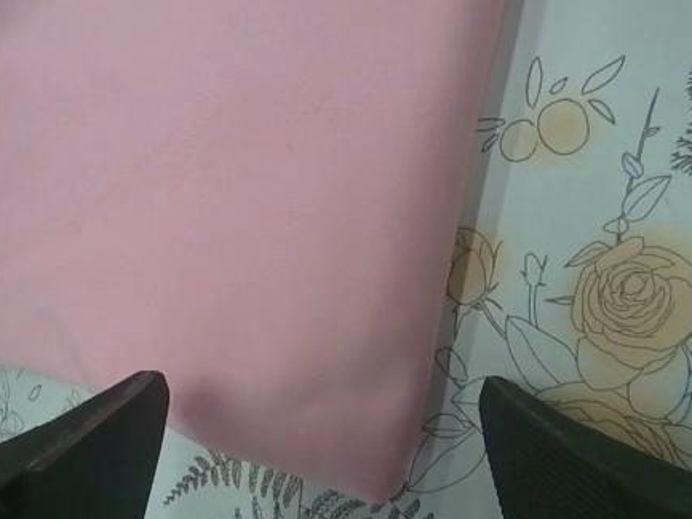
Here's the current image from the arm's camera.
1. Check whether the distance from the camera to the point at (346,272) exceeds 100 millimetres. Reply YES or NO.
YES.
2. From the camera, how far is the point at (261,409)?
Approx. 158 millimetres.
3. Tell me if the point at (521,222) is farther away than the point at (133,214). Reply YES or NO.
NO.
